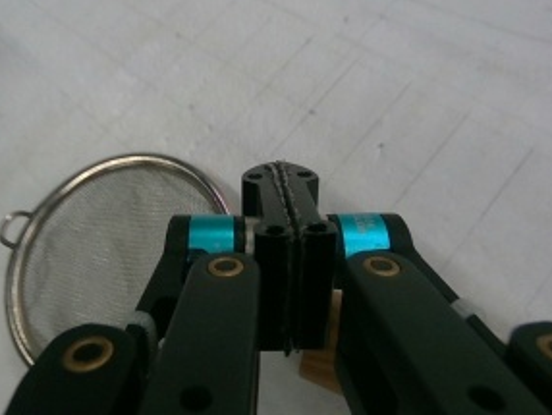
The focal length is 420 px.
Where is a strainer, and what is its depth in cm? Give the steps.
Pixel: (87, 246)
Opposite edges: (7, 305), (211, 183)
Span in pixels = sqrt((211 - 7)^2 + (305 - 183)^2) = 238 px
Actual span: about 7.6 cm
Distance from the camera = focal length * actual span / span in pixels = 420 * 7.6 / 238 = 13.4 cm
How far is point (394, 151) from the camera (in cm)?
12.6
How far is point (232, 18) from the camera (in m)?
0.165
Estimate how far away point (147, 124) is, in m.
0.155
